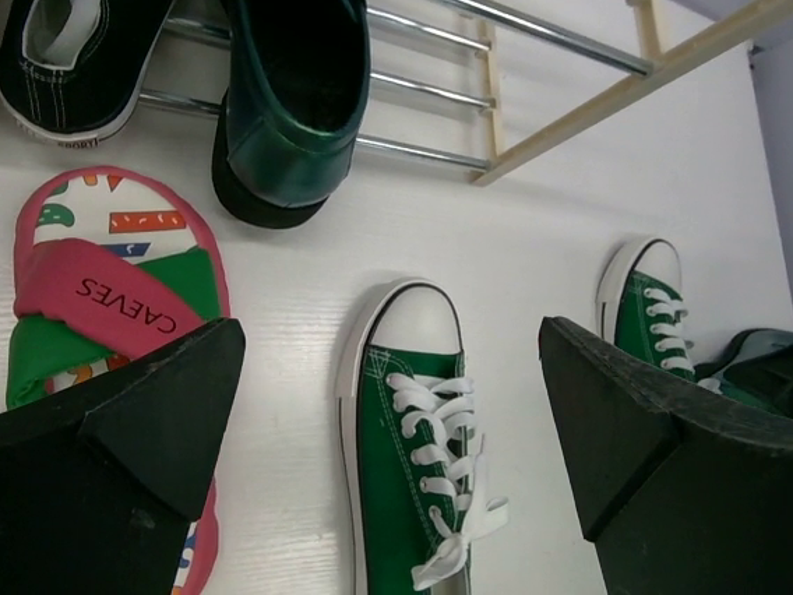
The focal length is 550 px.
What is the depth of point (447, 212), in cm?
46.4
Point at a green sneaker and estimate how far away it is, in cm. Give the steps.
Position in the image: (641, 309)
Edges: (598, 319), (684, 307)
Size in pixels = sqrt((684 - 598)**2 + (319 - 307)**2) = 87 px
True size ~ 8.0 cm
Distance = focal length * true size / size in pixels = 550 * 8.0 / 87 = 50.6 cm
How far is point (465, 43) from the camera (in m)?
0.497
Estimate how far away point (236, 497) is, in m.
0.340
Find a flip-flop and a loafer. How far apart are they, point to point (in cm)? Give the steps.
Flip-flop: pixel (117, 263), depth ~ 26.5 cm
Loafer: pixel (293, 105), depth ~ 28.0 cm
Offset in the image plane ~ 11.6 cm
Depth offset = 28.0 - 26.5 = 1.5 cm
Straight-line distance = sqrt(offset in the image plane**2 + depth offset**2) = sqrt(11.6**2 + 1.5**2) = 11.7 cm
